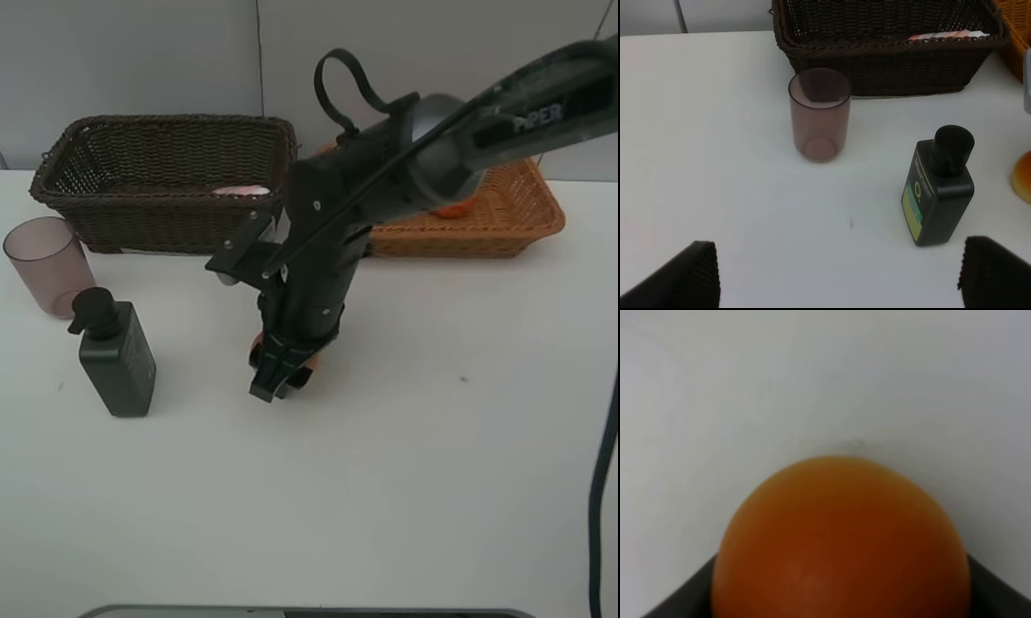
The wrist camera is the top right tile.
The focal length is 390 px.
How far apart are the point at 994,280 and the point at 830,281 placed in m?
0.295

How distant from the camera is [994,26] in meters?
0.517

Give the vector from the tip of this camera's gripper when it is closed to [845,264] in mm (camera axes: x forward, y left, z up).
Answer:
(267, -14, -78)

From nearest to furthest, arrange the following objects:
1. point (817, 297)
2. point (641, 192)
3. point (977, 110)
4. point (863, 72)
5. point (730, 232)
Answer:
point (817, 297)
point (730, 232)
point (641, 192)
point (863, 72)
point (977, 110)

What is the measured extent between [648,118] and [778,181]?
0.654ft

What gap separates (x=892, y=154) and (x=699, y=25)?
1.301 ft

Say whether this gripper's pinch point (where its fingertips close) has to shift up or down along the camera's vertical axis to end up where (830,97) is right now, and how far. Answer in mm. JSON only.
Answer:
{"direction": "up", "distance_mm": 96}

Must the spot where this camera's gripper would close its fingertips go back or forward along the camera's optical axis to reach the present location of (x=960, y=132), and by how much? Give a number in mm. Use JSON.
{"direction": "forward", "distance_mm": 203}

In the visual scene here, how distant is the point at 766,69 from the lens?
0.581 m

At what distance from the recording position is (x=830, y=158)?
473 mm

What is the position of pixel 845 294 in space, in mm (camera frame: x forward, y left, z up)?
(372, -16, -131)

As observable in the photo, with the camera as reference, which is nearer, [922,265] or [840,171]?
[922,265]

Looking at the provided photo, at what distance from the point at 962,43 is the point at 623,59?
18.79 inches

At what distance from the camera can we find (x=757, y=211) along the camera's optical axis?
42.6 cm

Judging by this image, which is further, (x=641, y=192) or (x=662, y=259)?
(x=641, y=192)

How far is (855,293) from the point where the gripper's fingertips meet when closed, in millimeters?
270

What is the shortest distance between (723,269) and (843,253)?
0.120 metres

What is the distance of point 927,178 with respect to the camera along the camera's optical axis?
0.345 m

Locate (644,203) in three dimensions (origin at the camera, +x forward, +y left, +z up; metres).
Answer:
(0.427, 0.200, -0.051)

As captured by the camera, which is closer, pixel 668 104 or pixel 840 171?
pixel 840 171

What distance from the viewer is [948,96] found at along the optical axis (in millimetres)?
558

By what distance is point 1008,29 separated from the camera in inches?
19.43

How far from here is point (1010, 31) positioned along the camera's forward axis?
496 mm

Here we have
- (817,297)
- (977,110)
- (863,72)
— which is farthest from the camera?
(977,110)

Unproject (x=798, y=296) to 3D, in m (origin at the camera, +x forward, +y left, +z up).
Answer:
(0.369, 0.029, -0.132)

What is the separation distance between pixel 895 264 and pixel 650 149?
0.317 meters

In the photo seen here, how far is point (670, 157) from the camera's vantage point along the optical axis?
1.539 ft
